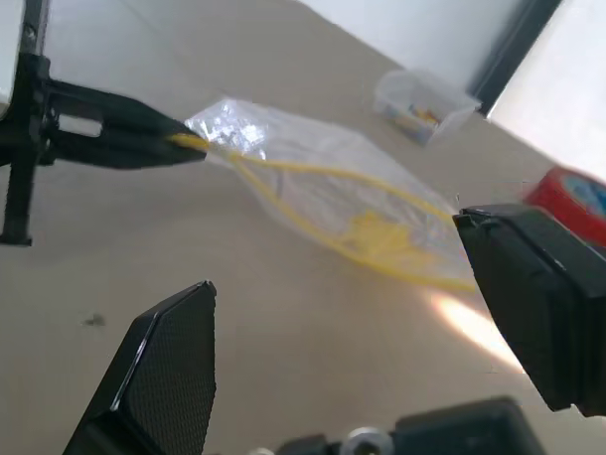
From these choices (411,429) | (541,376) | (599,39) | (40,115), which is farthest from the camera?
(599,39)

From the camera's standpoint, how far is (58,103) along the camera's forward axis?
0.165m

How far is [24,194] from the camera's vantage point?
0.546ft

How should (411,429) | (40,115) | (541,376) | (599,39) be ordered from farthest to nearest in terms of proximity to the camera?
1. (599,39)
2. (40,115)
3. (541,376)
4. (411,429)

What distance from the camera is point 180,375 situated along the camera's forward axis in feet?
0.262

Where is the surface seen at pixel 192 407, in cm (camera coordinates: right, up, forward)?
(-2.3, -3.8, 8.1)

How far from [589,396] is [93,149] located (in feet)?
0.649

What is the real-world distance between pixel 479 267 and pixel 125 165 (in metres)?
0.170

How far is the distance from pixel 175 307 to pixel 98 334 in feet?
0.343

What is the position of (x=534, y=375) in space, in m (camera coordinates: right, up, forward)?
(0.044, -0.028, 0.074)

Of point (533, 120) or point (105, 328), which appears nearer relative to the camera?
point (105, 328)

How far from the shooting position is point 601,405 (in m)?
0.065

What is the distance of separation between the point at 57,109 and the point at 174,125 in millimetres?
51

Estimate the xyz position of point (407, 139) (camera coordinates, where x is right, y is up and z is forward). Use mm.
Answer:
(122, 103, 460)

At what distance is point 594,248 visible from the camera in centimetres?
6.8

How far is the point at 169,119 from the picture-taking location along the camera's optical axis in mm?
196

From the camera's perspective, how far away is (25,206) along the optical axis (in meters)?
0.168

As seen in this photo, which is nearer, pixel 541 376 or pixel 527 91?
pixel 541 376

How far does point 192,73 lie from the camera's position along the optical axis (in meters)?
0.365

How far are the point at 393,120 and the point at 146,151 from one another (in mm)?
365

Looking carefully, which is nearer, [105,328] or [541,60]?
[105,328]

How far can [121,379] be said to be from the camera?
65 mm
